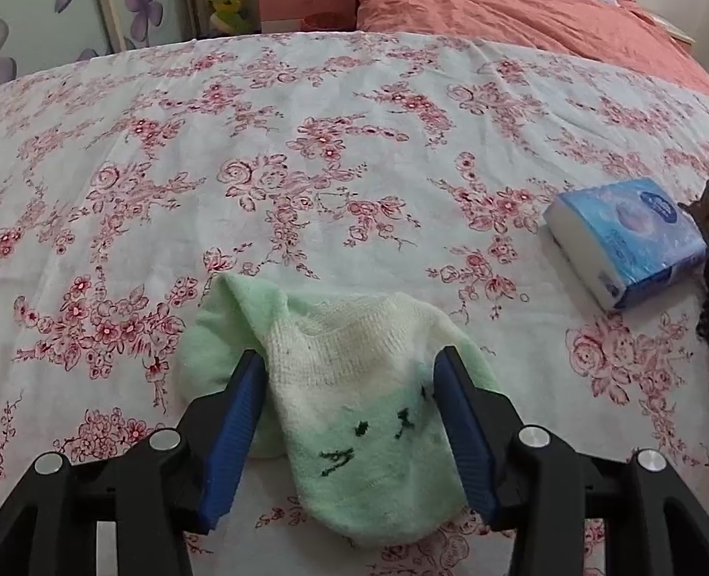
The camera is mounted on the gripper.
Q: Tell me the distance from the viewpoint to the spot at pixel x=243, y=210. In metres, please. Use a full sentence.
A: Seen from the camera, the spot at pixel x=243, y=210 lies at a depth of 0.175m.
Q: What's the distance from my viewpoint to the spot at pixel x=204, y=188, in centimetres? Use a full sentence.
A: The z-distance from the camera to the spot at pixel x=204, y=188 is 18.4cm.
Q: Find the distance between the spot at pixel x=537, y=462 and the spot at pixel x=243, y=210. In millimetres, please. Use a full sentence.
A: Measured point to point, the spot at pixel x=537, y=462 and the spot at pixel x=243, y=210 are 151mm apart.
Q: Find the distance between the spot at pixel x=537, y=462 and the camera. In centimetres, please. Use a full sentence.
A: The range from the camera to the spot at pixel x=537, y=462 is 6.9cm.
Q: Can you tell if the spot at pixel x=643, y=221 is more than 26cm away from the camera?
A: no
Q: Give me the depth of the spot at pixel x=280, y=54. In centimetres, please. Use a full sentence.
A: The spot at pixel x=280, y=54 is at a depth of 27.5cm.
